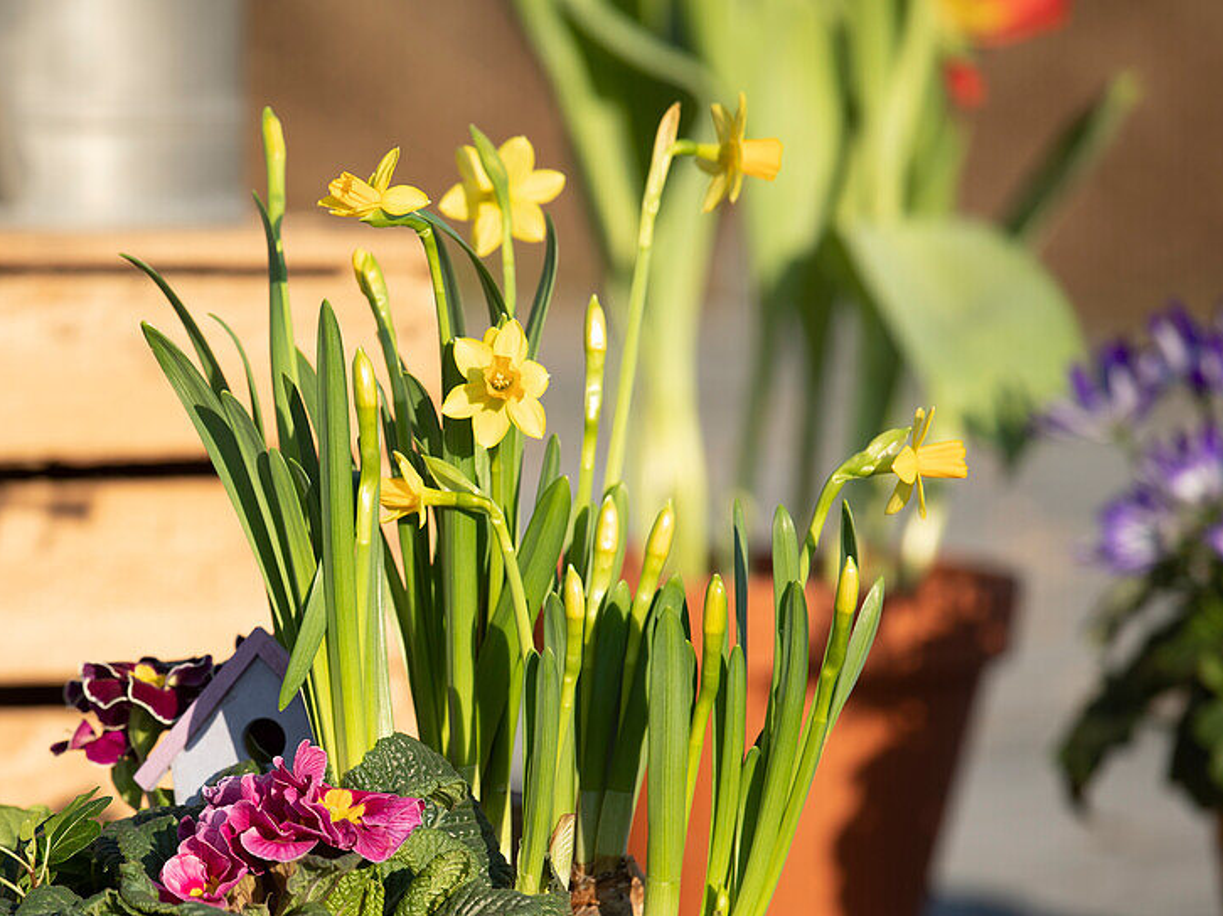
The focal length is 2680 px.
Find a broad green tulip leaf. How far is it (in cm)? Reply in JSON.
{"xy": [967, 315], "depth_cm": 125.0}
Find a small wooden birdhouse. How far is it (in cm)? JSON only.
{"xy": [229, 721], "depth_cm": 77.0}
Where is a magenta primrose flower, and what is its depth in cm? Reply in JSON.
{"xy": [280, 827], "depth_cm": 68.8}
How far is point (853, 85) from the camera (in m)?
1.29
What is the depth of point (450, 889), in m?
0.71
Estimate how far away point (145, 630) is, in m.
1.07
